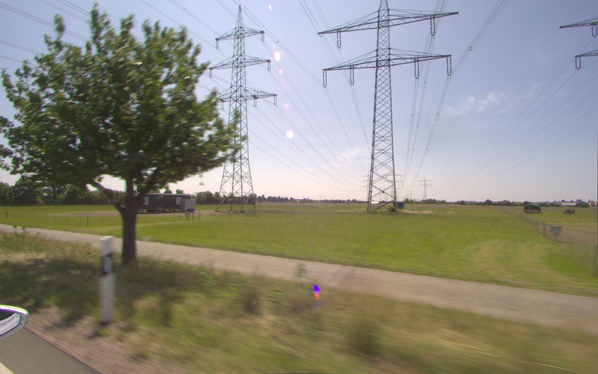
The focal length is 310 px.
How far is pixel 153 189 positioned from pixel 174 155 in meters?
2.30

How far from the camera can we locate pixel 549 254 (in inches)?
532

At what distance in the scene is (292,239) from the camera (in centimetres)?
1776

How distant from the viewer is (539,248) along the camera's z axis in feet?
51.3

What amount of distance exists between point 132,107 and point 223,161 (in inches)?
103

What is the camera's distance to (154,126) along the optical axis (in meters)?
6.76

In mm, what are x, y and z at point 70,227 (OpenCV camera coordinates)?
(-19518, 2820, 26087)

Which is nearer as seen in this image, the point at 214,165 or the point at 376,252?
the point at 214,165

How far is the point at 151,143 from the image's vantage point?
707 centimetres

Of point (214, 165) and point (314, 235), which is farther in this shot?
point (314, 235)

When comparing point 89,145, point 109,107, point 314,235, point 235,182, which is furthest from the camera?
point 235,182

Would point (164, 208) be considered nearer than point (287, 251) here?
No

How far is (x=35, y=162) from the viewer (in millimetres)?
6885

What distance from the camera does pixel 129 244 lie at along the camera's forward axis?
8462 mm

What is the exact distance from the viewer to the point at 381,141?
57.2 metres

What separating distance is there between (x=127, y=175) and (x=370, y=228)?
67.1ft

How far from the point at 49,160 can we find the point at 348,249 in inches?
448

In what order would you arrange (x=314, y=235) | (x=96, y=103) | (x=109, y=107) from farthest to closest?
1. (x=314, y=235)
2. (x=96, y=103)
3. (x=109, y=107)

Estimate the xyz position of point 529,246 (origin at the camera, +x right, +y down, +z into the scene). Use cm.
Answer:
(1245, 281, 1650)

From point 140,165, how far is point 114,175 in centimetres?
140

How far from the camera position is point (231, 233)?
20.6m

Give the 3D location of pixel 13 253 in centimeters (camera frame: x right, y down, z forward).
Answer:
(-763, 156, 816)

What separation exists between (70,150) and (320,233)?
15.6 metres
